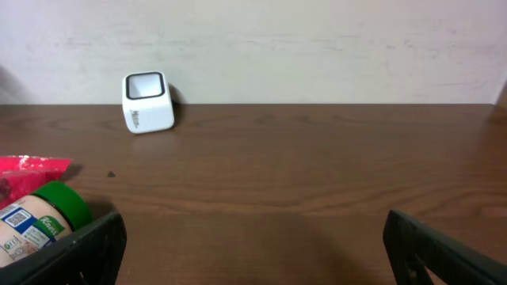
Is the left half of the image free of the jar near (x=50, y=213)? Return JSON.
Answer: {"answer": "no"}
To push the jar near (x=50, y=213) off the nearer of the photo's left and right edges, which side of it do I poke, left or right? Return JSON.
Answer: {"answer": "right"}
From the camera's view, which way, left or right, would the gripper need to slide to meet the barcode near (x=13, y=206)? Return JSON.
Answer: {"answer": "left"}
